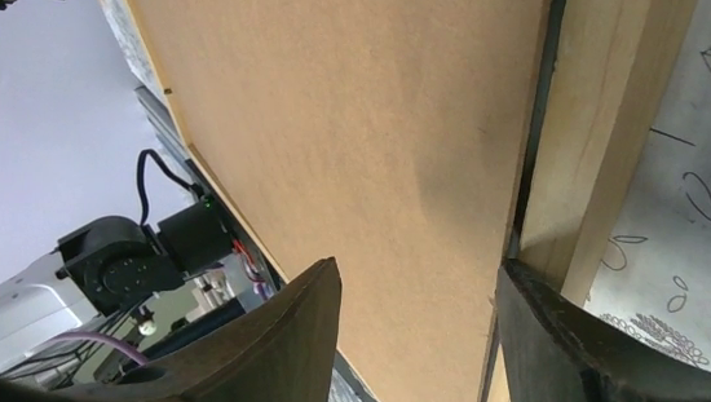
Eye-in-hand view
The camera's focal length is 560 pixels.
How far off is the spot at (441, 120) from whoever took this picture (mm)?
144 millimetres, roughly.
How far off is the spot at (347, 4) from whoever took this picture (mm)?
159 millimetres, roughly.
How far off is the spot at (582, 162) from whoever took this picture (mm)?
105 millimetres, roughly.
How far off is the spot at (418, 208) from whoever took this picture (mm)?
180 millimetres, roughly.
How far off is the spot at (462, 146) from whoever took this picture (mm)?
142 millimetres, roughly.
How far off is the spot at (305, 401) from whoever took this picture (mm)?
106 millimetres, roughly.
